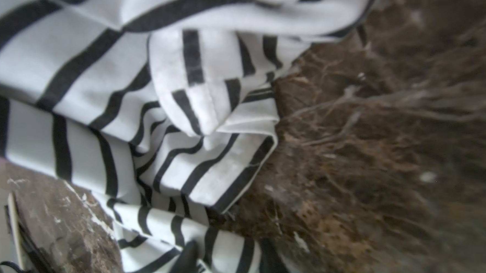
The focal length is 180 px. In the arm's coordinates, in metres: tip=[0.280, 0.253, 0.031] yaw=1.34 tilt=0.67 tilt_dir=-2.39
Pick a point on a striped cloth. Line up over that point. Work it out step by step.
Striped cloth: pixel (120, 95)
Going straight down, the gripper lands at: (226, 250)
Gap right in the image ≈ -0.033 m
Gap up in the image ≈ 0.071 m
Image right, in the arm's axes = (cos(yaw), sin(yaw)) = (cos(1.34), sin(1.34)) = (0.229, 0.973)
Image up, in the arm's axes = (-sin(yaw), cos(yaw)) = (-0.973, 0.229)
Move = gap right × image right + gap up × image up = -0.033 × (0.229, 0.973) + 0.071 × (-0.973, 0.229) = (-0.077, -0.016) m
New position = tip + move = (0.280, 0.253) + (-0.077, -0.016) = (0.203, 0.237) m
Distance to move = √((-0.077)² + (-0.016)²) = 0.079 m
Lined up before the move (within 0.02 m)? 0.079 ≥ 0.02, so no
